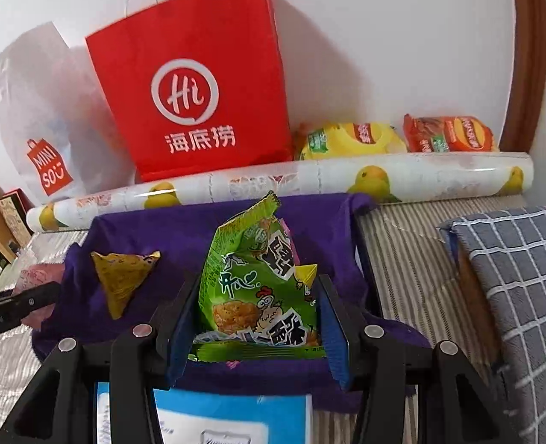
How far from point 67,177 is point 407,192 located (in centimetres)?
47.6

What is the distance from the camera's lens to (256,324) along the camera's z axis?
0.095 meters

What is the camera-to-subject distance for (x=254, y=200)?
0.962ft

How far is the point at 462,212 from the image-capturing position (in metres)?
0.283

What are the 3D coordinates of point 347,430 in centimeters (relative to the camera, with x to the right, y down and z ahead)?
(5.7, 15.3, 14.2)

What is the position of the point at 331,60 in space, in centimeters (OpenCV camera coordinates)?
(9.1, -23.9, 33.5)

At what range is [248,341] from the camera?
0.307 ft

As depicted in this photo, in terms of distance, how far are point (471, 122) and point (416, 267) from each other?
29.6cm

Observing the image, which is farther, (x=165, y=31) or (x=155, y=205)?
(x=155, y=205)

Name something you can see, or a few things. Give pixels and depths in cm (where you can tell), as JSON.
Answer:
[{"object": "fruit-print roll", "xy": [339, 179], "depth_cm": 28.0}, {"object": "red paper bag", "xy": [189, 93], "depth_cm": 26.7}, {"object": "blue-white box", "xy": [211, 427], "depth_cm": 11.1}, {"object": "checked pillow", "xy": [531, 307]}, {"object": "yellow triangular packet", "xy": [123, 277], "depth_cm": 23.3}, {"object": "green chicken-print snack packet", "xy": [253, 285], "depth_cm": 9.8}]

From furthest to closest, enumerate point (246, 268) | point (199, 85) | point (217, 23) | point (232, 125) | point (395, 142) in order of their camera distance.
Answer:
1. point (395, 142)
2. point (232, 125)
3. point (199, 85)
4. point (217, 23)
5. point (246, 268)

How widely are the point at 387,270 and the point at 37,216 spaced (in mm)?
543

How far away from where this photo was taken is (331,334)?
88 mm

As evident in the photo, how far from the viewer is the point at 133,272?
244 millimetres

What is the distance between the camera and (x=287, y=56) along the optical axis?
33.3cm

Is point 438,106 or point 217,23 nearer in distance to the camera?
point 217,23

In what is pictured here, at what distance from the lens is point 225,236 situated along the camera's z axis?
10.1 cm

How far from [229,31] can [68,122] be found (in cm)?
24.9
